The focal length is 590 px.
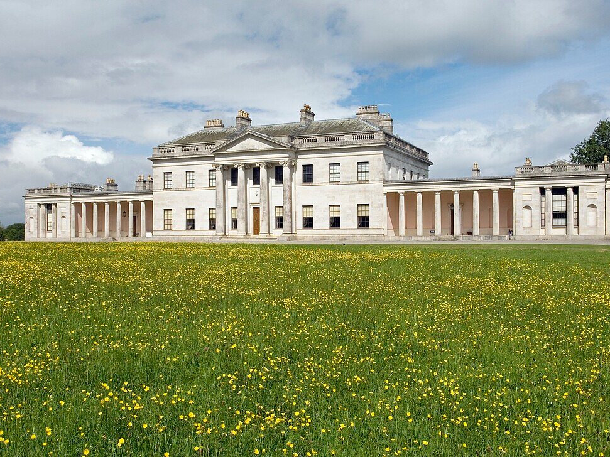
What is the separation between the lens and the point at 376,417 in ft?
23.4

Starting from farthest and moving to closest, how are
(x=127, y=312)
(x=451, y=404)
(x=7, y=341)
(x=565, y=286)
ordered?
(x=565, y=286)
(x=127, y=312)
(x=7, y=341)
(x=451, y=404)

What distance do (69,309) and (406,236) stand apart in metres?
49.3

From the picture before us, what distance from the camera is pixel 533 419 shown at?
7.16m

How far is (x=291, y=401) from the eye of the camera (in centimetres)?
760

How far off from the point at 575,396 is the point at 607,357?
6.88 feet

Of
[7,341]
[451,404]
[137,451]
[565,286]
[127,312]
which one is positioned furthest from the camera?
[565,286]

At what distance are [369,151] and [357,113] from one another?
990cm

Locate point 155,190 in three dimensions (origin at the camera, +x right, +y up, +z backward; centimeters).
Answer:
(-1798, 457, -7115)

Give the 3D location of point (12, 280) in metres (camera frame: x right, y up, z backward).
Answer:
(-8.37, -1.48, -16.93)

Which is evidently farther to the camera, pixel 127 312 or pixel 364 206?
pixel 364 206

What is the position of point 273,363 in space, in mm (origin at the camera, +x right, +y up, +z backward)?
(-474, -2039, -8915)

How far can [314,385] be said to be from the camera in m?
8.14

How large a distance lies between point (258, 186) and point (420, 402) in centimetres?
5805

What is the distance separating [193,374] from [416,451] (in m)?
3.55

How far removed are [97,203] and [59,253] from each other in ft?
169

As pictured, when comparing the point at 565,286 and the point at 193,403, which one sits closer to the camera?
the point at 193,403

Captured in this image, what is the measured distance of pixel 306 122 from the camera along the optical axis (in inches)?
2689

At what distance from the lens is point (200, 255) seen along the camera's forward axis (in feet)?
100

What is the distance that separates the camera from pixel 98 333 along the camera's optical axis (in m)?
10.7

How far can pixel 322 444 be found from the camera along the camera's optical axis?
650 centimetres

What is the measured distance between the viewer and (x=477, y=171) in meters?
63.3

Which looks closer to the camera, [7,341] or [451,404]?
[451,404]
